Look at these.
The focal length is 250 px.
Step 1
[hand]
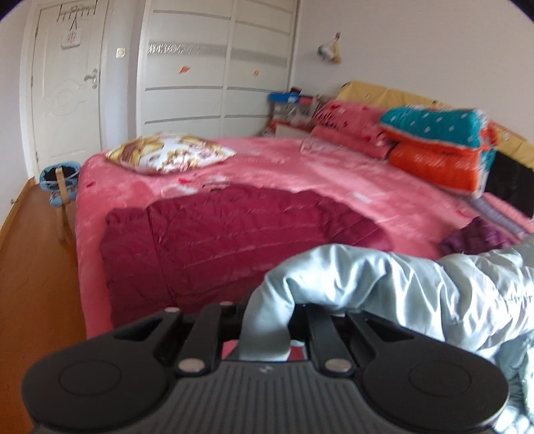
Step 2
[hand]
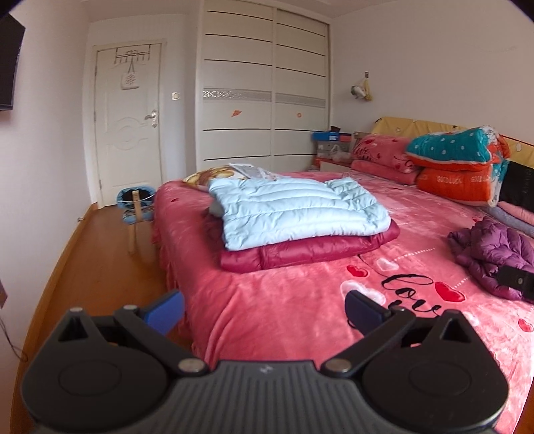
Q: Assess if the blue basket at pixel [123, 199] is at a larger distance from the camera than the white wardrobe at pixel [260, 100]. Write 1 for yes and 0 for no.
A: 0
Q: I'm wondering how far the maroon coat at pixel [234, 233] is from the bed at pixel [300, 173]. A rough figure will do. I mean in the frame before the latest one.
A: About 570 mm.
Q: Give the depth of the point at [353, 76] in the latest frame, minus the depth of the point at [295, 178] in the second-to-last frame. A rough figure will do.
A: 1371 mm.
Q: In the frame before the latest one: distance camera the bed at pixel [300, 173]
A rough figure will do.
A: About 843 mm.
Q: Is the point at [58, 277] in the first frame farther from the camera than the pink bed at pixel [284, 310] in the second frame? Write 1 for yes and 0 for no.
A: 1
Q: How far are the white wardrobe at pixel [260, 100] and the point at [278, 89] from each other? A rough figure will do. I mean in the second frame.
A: About 244 mm.
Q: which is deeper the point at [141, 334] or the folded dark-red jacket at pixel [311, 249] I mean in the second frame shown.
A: The folded dark-red jacket at pixel [311, 249].
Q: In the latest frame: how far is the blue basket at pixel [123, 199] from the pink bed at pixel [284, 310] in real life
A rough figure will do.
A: About 1227 mm.
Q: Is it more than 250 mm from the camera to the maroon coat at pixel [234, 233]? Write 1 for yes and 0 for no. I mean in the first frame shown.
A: 1
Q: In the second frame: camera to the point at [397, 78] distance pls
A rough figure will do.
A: About 1724 mm.
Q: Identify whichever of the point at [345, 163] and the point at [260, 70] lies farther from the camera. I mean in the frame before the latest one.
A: The point at [260, 70].
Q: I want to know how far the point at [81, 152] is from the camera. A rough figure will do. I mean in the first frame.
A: About 1795 mm.
